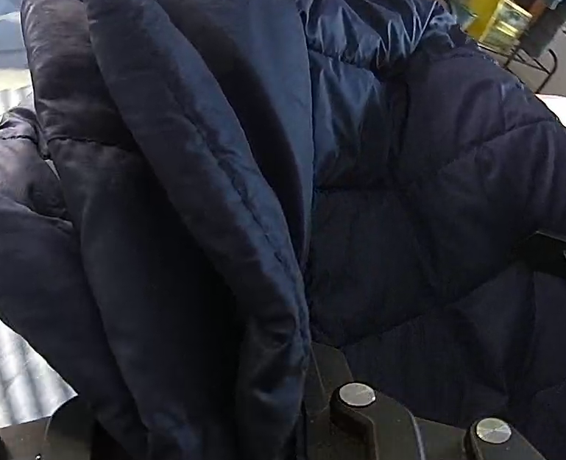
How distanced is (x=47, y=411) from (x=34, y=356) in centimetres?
4.4

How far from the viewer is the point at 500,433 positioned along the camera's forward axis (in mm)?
73

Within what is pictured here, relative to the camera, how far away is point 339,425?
0.080 meters

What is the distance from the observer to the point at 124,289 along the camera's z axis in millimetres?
76

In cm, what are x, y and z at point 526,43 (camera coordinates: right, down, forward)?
(133.3, -94.5, 201.1)

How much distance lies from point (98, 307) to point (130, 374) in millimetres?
14

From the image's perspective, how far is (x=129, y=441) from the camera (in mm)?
71

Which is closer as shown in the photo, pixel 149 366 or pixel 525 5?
pixel 149 366

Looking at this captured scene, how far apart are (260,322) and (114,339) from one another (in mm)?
26

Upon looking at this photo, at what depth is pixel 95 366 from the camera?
0.246ft

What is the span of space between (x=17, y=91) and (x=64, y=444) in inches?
18.62

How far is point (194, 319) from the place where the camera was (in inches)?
3.24

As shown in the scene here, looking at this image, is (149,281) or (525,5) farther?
(525,5)

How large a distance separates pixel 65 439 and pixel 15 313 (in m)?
0.026

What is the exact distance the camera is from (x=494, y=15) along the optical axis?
68.37 inches

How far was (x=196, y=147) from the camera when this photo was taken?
78 mm

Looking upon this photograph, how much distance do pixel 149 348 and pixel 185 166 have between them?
0.108 feet

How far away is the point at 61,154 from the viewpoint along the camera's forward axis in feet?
0.264

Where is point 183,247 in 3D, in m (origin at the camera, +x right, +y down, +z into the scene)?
(-0.018, 0.003, 0.083)

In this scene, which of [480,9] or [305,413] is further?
[480,9]

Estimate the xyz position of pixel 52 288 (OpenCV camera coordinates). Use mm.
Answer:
(-42, 11, 75)
